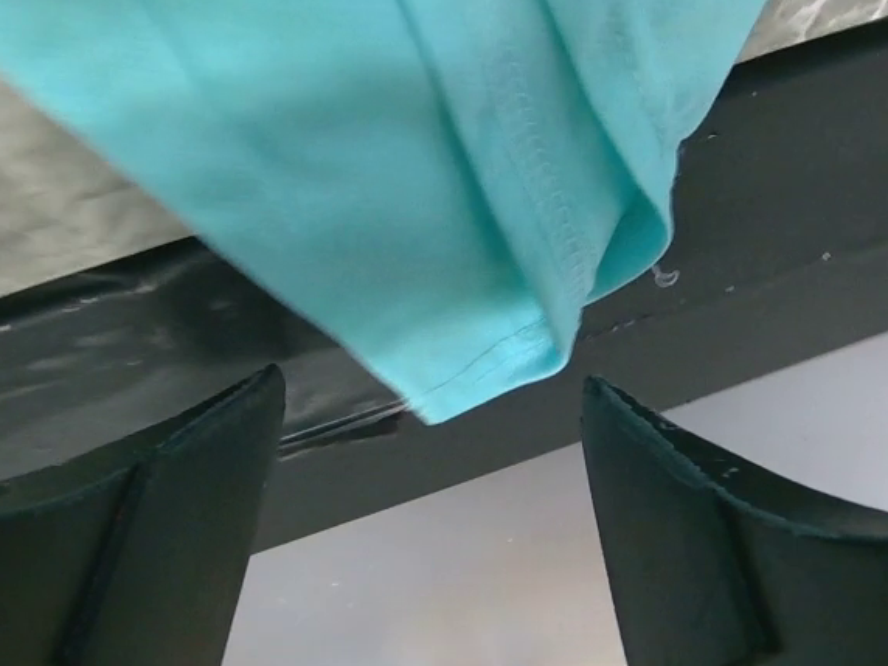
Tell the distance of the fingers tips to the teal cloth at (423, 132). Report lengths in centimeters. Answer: 6.0
